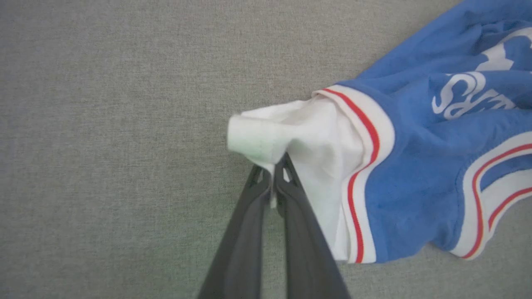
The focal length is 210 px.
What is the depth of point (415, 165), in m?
0.16
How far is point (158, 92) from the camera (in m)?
0.15
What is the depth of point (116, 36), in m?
0.16
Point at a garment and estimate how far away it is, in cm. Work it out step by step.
Pixel: (410, 150)
Endpoints: (374, 63), (472, 258)
Span in the image = sqrt((472 - 374)^2 + (258 - 63)^2) = 218 px
Physical span: about 17.3 cm
Distance = focal length * physical span / span in the image = 210 * 17.3 / 218 = 16.7 cm
